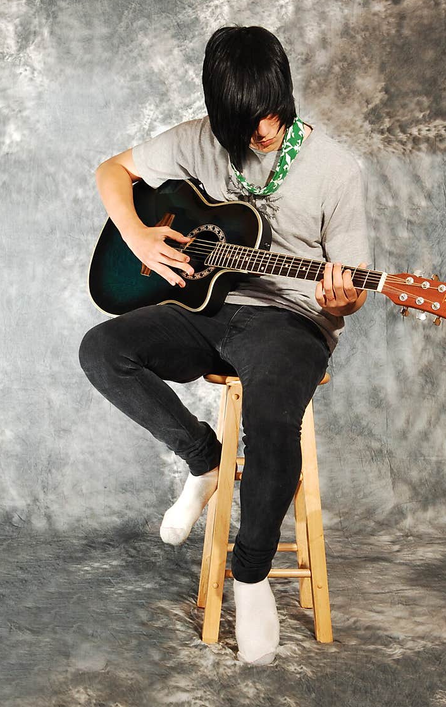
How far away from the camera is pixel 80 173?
2.94m

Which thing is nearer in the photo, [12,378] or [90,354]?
[90,354]

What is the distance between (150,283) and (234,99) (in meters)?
0.53

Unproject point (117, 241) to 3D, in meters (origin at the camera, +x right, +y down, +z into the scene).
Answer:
(-0.29, -0.31, 2.20)

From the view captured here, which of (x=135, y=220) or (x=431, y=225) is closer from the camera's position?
(x=135, y=220)

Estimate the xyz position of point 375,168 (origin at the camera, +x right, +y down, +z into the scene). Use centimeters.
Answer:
(56, -68, 291)

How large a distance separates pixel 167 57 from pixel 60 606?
6.39ft

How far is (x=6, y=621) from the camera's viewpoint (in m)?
2.10

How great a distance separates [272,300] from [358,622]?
2.91 ft

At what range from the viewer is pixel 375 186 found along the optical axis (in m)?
2.91

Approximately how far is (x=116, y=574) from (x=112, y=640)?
0.46 metres

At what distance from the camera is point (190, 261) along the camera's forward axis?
2.04m

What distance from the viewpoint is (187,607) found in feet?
7.11

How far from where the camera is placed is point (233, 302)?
2.09 m

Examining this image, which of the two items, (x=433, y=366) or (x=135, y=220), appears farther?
(x=433, y=366)

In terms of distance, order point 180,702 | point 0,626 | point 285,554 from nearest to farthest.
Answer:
point 180,702 < point 0,626 < point 285,554

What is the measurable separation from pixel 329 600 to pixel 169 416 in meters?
0.74

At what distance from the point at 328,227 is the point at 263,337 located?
1.17ft

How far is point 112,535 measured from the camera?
280 cm

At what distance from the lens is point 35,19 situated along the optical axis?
292 centimetres

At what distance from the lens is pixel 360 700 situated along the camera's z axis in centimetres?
168

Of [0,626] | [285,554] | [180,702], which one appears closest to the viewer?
[180,702]

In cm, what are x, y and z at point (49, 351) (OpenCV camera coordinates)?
(-65, -1, 296)
